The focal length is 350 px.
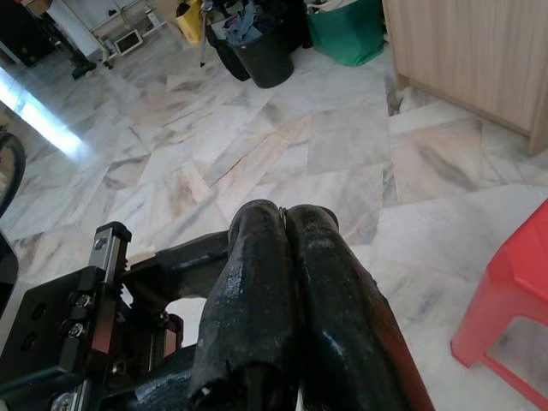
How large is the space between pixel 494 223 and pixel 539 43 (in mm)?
447

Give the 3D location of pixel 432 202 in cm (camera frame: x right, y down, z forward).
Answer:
(48.8, 0.3, 104.3)

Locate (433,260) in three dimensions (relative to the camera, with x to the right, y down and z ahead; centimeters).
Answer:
(44.2, 16.2, 93.9)

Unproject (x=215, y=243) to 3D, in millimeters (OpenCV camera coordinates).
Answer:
(-25, 18, 147)

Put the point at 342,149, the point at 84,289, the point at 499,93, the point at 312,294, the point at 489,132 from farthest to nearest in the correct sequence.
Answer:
1. the point at 342,149
2. the point at 489,132
3. the point at 499,93
4. the point at 84,289
5. the point at 312,294

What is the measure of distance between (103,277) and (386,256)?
964 millimetres

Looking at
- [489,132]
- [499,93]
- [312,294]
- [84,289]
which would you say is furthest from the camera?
[489,132]

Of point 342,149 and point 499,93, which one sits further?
point 342,149

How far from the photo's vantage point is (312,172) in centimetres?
132.7

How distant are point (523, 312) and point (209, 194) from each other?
48.92 inches

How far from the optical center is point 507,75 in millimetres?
898

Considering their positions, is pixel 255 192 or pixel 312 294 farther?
pixel 255 192

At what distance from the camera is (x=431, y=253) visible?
0.953 meters

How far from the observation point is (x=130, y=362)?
5.06 inches

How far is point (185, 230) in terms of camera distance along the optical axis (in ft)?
4.743

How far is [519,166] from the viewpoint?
99.7cm

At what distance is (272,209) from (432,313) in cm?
91.4

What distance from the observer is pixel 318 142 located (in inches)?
55.62

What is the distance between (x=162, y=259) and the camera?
15.3 cm

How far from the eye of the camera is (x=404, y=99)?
1352 millimetres

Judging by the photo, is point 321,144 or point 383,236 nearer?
point 383,236

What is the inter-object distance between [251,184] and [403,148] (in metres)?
0.608

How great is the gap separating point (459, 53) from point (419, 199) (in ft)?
1.444
